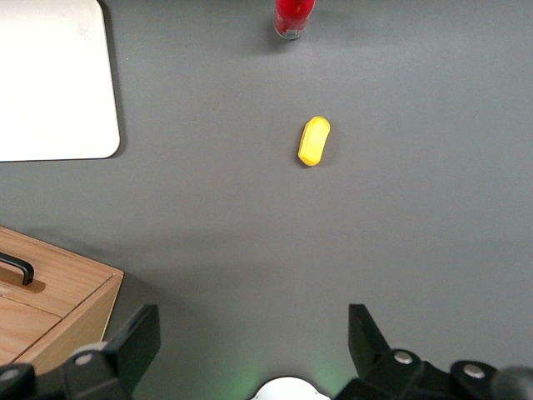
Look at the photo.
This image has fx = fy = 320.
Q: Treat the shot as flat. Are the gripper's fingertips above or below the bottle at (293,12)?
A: In the shot, the gripper's fingertips are below the bottle at (293,12).
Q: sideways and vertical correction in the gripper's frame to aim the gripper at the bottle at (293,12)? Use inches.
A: Move the gripper 1.5 in right and 10.4 in up.
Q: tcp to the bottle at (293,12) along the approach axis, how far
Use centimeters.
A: About 29.9 cm, forward only.
